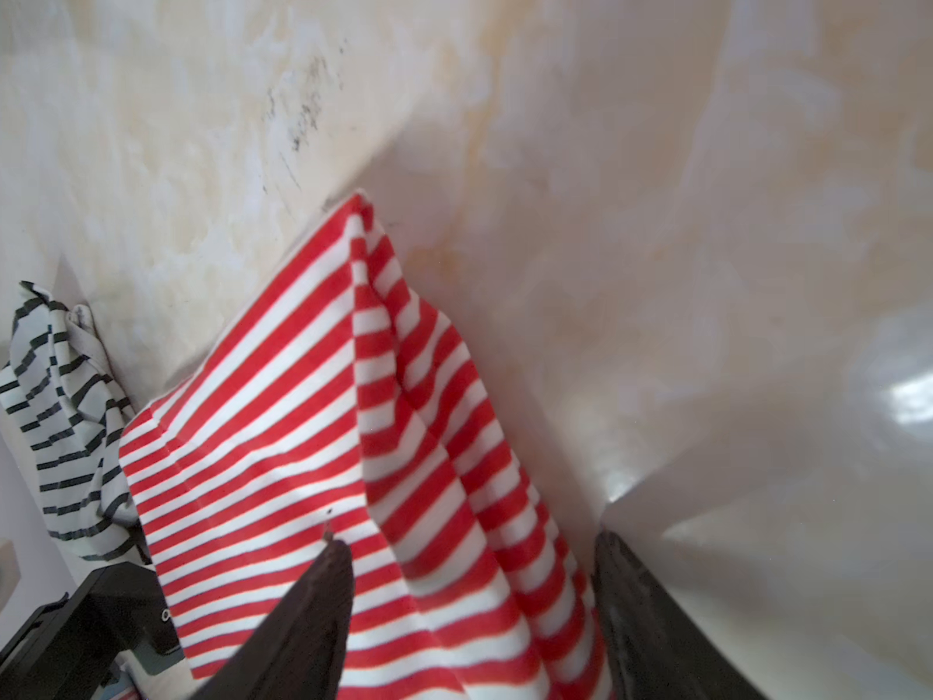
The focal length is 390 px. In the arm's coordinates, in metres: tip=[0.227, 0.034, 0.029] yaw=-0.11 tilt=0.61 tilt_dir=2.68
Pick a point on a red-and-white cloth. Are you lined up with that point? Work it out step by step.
Red-and-white cloth: pixel (291, 454)
Where the gripper would land, going straight down: (469, 558)
Offset right in the picture ≈ -0.072 m
Offset up in the picture ≈ 0.003 m
Picture right, in the arm's axes = (cos(yaw), sin(yaw)) = (cos(-0.11), sin(-0.11)) = (0.994, -0.110)
Picture up, in the arm's axes = (-sin(yaw), cos(yaw)) = (0.110, 0.994)
Move = offset right × picture right + offset up × picture up = -0.072 × (0.994, -0.110) + 0.003 × (0.110, 0.994) = (-0.071, 0.011) m
New position = tip + move = (0.227, 0.034) + (-0.071, 0.011) = (0.156, 0.045) m
Length of the move = √((-0.071)² + 0.011²) = 0.072 m
Lined up (within 0.02 m)? 0.072 ≥ 0.02, so no
